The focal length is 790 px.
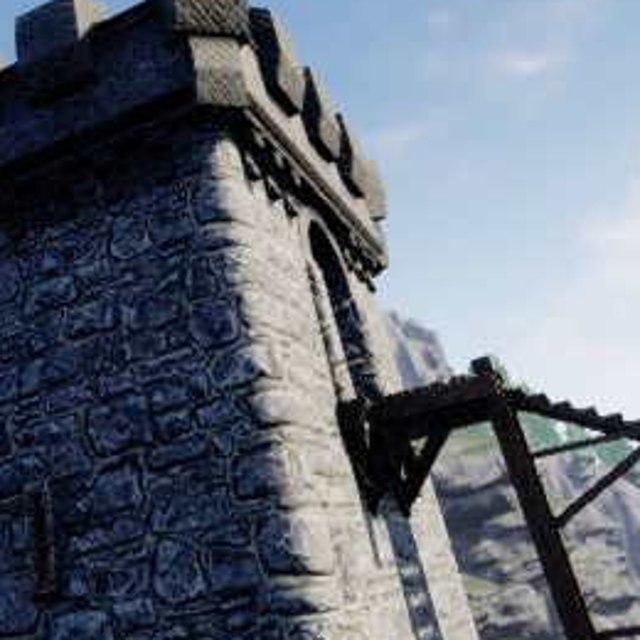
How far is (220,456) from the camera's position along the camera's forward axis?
1139 cm

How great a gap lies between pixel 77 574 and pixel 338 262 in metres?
8.90

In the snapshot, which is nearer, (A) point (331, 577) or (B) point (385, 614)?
(A) point (331, 577)

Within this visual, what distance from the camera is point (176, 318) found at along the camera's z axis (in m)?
12.0

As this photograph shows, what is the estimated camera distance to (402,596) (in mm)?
14214

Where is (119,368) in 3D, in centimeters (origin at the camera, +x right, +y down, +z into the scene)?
(-311, 71, 1215)

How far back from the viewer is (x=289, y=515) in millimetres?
11022

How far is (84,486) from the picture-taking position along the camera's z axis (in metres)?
11.9

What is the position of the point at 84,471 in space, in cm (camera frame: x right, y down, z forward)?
(-354, 220, 1198)

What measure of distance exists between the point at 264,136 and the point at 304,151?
2466 mm

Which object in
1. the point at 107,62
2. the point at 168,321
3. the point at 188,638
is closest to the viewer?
the point at 188,638

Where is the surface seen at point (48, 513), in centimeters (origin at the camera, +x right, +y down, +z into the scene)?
(-405, 279, 1188)

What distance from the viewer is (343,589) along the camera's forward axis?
1138cm

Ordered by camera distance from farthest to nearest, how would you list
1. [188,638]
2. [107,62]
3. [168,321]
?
1. [107,62]
2. [168,321]
3. [188,638]

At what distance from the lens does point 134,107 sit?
40.8 feet

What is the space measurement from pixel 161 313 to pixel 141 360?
76 cm

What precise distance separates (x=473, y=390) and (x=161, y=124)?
6628 mm

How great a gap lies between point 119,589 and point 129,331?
3544 mm

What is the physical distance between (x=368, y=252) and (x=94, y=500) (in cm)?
1057

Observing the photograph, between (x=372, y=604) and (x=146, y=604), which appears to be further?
(x=372, y=604)

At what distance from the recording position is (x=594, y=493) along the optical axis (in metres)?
14.2

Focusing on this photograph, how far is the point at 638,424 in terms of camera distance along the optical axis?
46.7 feet

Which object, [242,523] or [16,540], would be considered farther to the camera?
[16,540]
